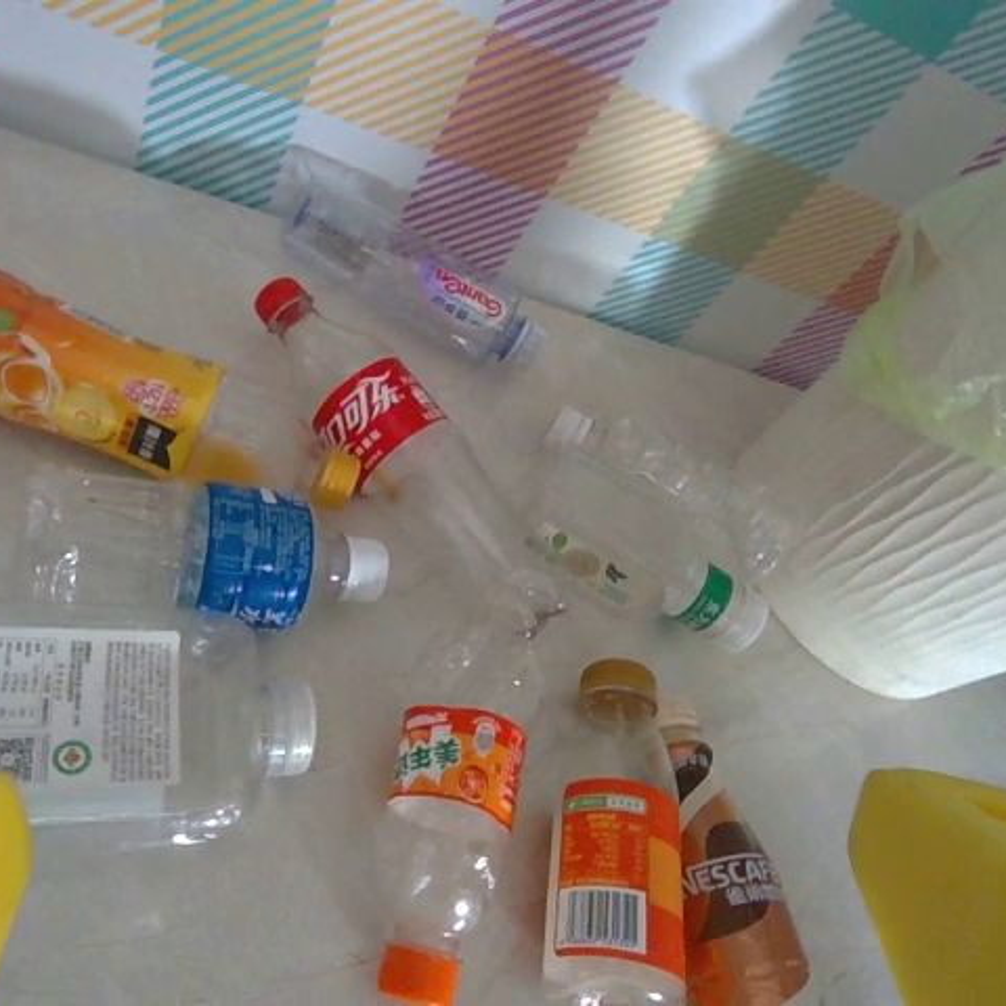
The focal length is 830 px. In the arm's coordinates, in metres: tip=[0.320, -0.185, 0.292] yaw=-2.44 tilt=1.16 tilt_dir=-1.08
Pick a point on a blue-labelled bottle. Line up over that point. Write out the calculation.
Blue-labelled bottle: at (223, 556)
Where the gripper would land: below the picture
Error right in the picture: about 0.003 m
Error up in the picture: about 0.162 m
Picture right, in the arm's axes = (cos(yaw), sin(yaw)) = (cos(-2.44), sin(-2.44)) = (-0.764, -0.645)
Picture up, in the arm's axes = (-sin(yaw), cos(yaw)) = (0.645, -0.764)
Move = error right * picture right + error up * picture up = 0.003 * (-0.764, -0.645) + 0.162 * (0.645, -0.764) = (0.102, -0.126) m
Goal = tip + move = (0.320, -0.185) + (0.102, -0.126) = (0.422, -0.311) m
Distance to move = sqrt(0.102^2 + (-0.126)^2) = 0.162 m
Lined up to begin with (within 0.02 m)? 0.162 >= 0.02, so no
